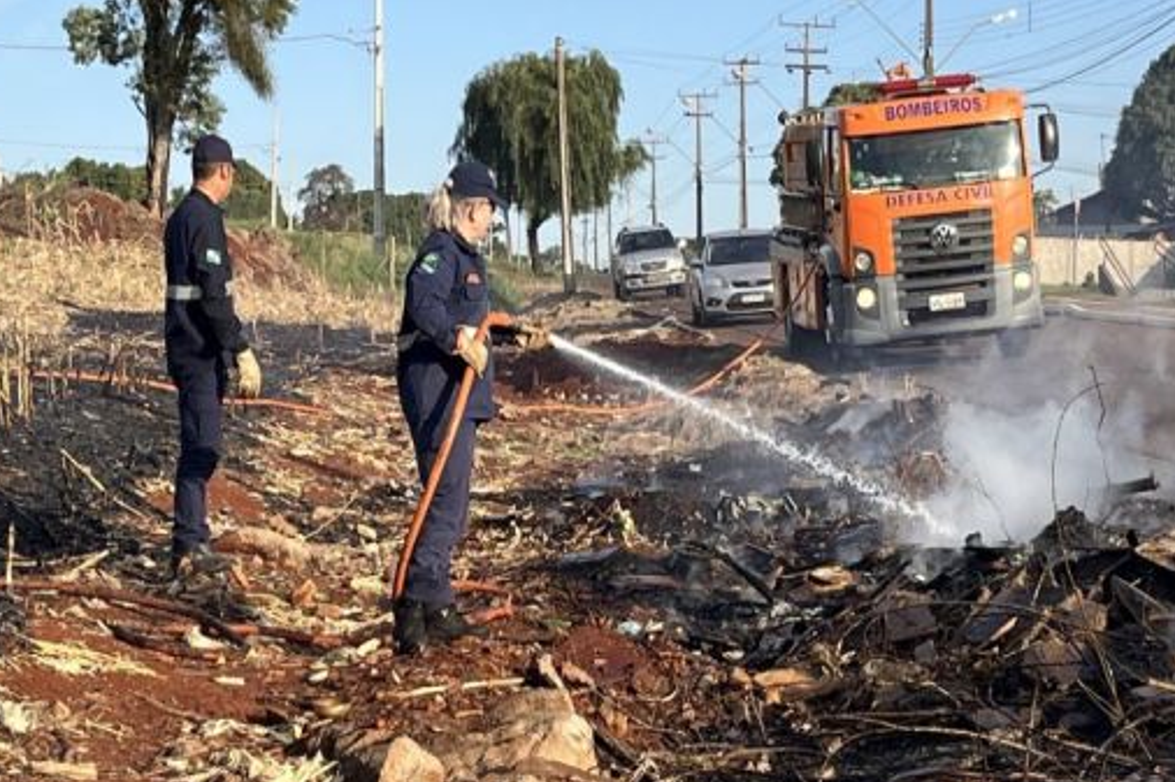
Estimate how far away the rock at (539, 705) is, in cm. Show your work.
Edge pixels: (493, 711), (573, 703)
True span ≈ 27.9 cm
Apparent span = √((573 − 493)² + (711 − 703)²) = 80 px
Focal length ≈ 1660 px
Distance from the camera = focal length × true span / apparent span = 1660 × 27.9 / 80 = 578.9 cm
